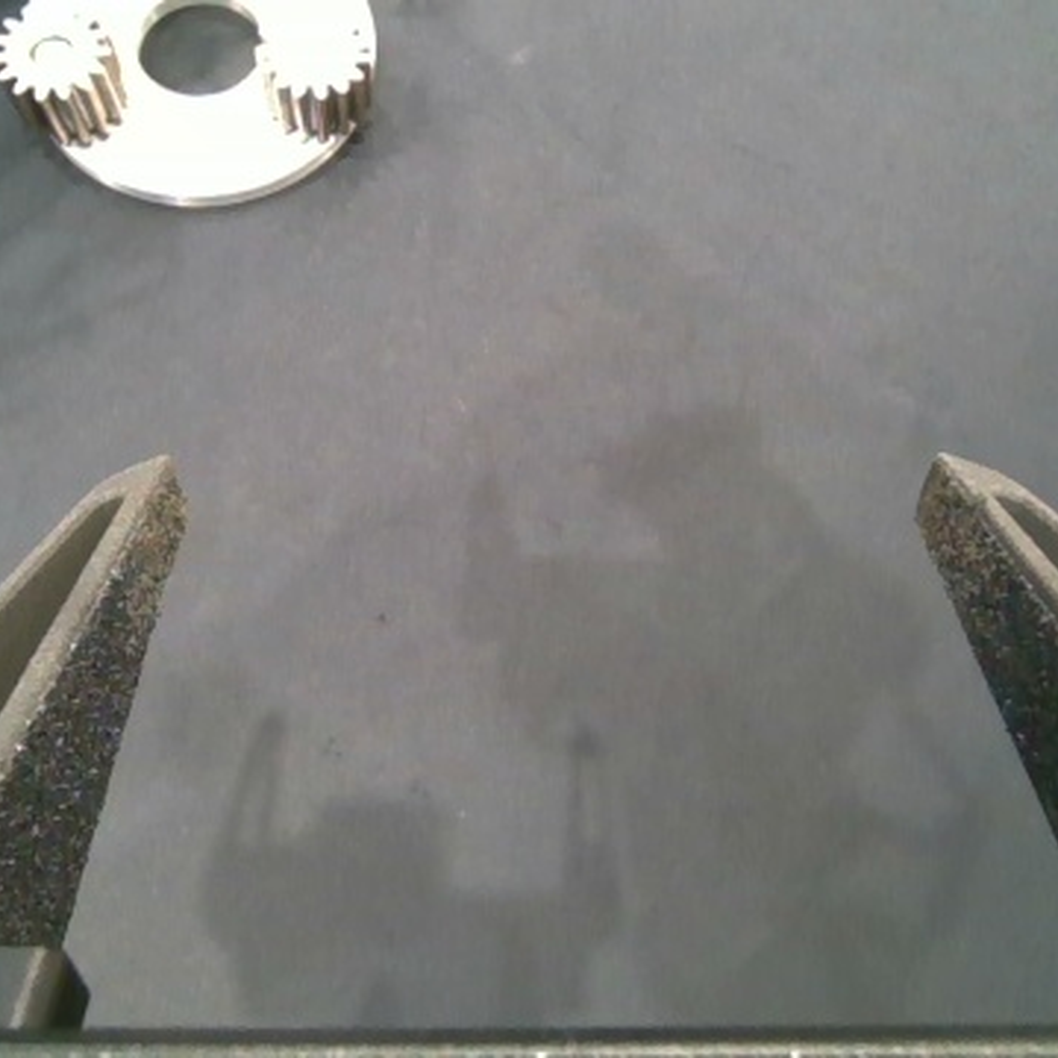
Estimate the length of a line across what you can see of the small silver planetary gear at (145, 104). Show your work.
Physical span ≈ 13.1 cm
Opposite edges: (16, 104), (368, 104)
Apparent span = 368 - 16 = 352 px
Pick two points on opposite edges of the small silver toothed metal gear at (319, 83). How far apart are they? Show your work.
Physical span ≈ 3.9 cm
Opposite edges: (265, 83), (371, 83)
Apparent span = 371 - 265 = 106 px
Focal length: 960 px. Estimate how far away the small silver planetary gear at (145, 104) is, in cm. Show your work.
Distance = focal length × physical span / apparent span = 960 × 13.1 / 352 = 35.7 cm
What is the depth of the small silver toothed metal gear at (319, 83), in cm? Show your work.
Distance = focal length × physical span / apparent span = 960 × 3.9 / 106 = 35.3 cm
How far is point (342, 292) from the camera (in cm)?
36.0
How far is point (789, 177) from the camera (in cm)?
38.4
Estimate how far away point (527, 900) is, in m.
0.308
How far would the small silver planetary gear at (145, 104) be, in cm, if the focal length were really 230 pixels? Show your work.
Distance = focal length × physical span / apparent span = 230 × 13.1 / 352 = 8.6 cm
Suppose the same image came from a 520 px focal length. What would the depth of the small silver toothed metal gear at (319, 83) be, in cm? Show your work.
Distance = focal length × physical span / apparent span = 520 × 3.9 / 106 = 19.1 cm
